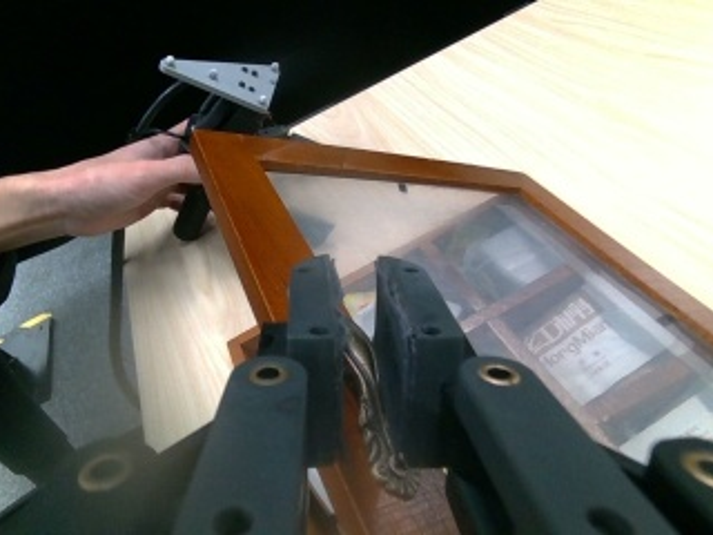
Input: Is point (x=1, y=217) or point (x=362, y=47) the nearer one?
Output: Point (x=1, y=217).
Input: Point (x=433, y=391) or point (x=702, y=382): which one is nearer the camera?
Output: That would be point (x=433, y=391).
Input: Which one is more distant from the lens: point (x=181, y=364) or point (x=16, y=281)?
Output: It would be point (x=16, y=281).
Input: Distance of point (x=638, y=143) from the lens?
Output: Its depth is about 0.366 m.
